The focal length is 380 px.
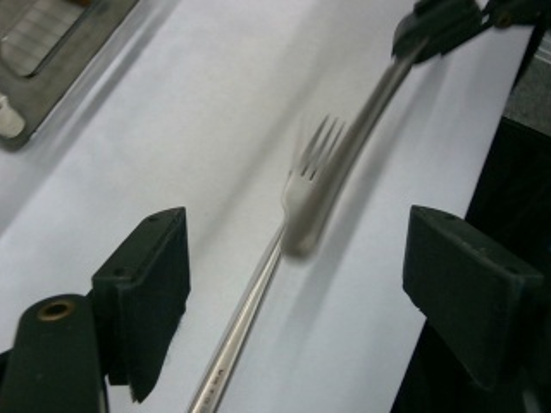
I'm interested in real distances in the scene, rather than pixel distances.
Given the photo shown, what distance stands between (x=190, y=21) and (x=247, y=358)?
0.728ft

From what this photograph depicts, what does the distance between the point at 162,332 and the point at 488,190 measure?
0.289 metres

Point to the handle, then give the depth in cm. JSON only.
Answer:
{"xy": [248, 317], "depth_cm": 21.0}

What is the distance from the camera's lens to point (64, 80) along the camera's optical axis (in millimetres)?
223

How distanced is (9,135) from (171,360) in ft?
0.507

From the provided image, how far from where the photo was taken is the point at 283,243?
0.223 metres

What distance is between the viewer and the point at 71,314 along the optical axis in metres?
0.064

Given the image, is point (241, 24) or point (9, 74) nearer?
point (9, 74)

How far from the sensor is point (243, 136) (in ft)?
0.781

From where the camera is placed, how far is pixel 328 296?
21.8 centimetres

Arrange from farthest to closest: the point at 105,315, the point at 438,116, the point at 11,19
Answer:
the point at 438,116
the point at 11,19
the point at 105,315

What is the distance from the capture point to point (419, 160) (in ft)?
0.810

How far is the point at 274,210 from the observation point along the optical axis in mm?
228

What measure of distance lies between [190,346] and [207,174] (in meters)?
0.100

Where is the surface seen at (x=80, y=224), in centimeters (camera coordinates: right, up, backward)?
(-11.3, -1.0, -21.4)

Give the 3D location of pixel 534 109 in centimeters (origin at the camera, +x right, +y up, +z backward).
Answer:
(70.5, 26.5, -102.2)

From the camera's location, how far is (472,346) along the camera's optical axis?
7.6 cm

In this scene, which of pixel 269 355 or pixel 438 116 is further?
pixel 438 116
